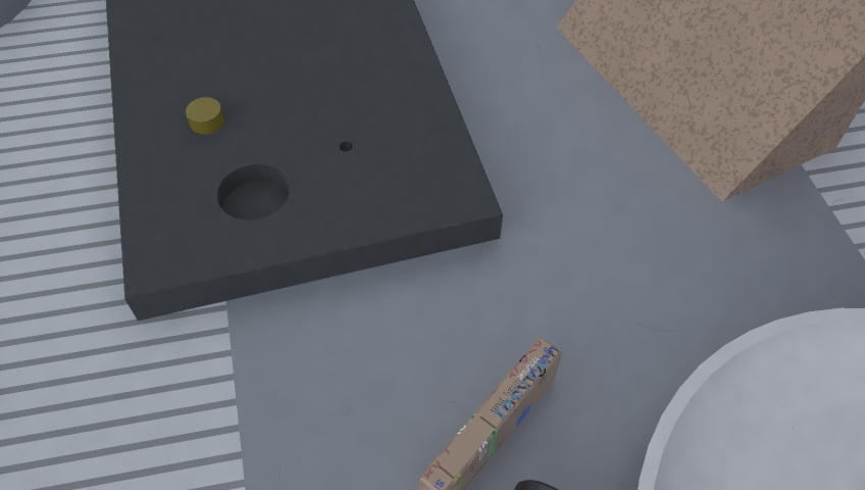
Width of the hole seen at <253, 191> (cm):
2.6 cm
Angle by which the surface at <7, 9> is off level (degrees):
90°
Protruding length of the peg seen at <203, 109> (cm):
0.7 cm
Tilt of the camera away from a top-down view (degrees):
35°
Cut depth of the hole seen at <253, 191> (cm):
0.9 cm
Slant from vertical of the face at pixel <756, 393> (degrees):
63°
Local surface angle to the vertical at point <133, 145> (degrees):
90°
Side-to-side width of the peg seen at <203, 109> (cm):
1.3 cm
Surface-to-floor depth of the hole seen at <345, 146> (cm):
0.4 cm
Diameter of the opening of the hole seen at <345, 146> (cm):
0.5 cm
